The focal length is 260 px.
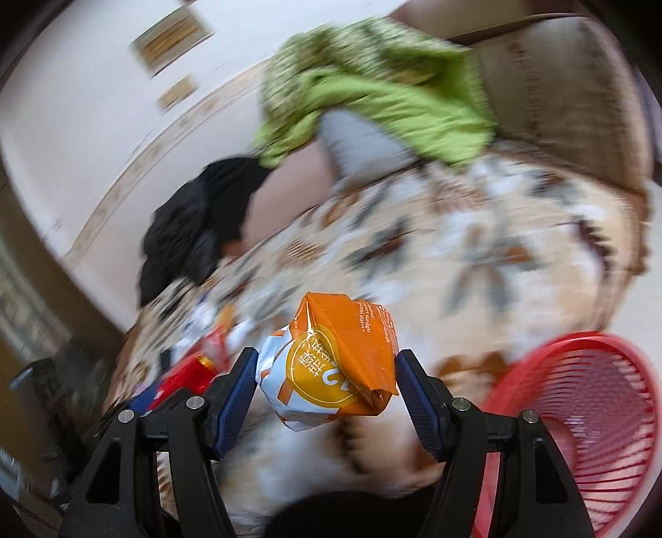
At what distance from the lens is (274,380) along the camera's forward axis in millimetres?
97

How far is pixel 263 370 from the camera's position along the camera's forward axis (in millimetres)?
103

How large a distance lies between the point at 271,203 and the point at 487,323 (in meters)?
0.71

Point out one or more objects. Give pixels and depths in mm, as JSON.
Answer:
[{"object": "crumpled orange snack wrapper", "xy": [337, 364], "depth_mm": 92}]

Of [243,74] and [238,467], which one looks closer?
[238,467]

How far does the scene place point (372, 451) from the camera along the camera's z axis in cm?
20.6

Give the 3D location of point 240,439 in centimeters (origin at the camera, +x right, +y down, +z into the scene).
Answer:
(-11.0, 19.7, 26.8)

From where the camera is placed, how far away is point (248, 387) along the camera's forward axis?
0.10 metres

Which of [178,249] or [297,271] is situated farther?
[178,249]

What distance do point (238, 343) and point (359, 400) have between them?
36.3 cm

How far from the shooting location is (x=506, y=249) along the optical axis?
26.6 centimetres

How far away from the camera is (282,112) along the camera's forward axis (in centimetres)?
66.6

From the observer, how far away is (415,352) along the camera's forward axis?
25.0 centimetres

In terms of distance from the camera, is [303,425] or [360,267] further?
[360,267]

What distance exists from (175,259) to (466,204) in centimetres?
84.3

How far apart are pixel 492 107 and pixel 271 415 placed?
81.1 centimetres

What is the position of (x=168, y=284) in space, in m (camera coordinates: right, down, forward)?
(-0.587, -0.006, 0.814)

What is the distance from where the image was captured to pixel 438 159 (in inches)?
20.34
